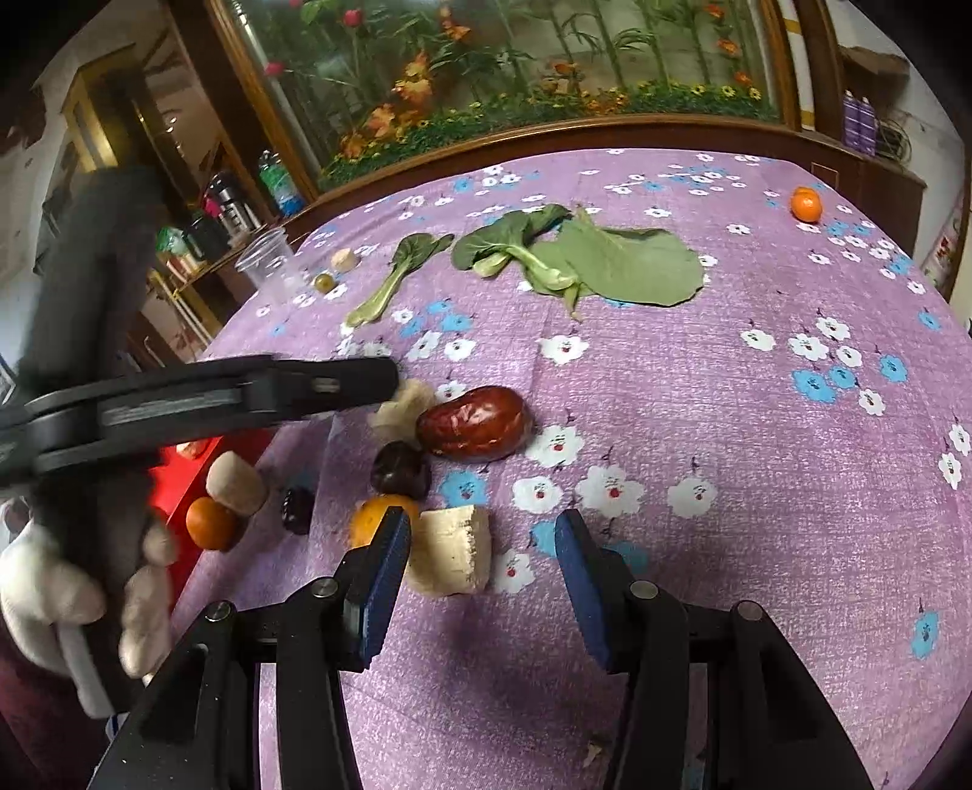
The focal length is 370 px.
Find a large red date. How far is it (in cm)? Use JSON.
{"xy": [474, 423], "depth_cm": 15.3}
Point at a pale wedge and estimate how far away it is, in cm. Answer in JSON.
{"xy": [450, 547], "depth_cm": 12.0}
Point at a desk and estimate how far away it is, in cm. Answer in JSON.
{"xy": [760, 517], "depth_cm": 11.2}
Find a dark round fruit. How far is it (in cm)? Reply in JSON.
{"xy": [401, 468], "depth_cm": 15.7}
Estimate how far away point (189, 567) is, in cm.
17.9
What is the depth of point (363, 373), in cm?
13.4
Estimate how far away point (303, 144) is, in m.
1.04
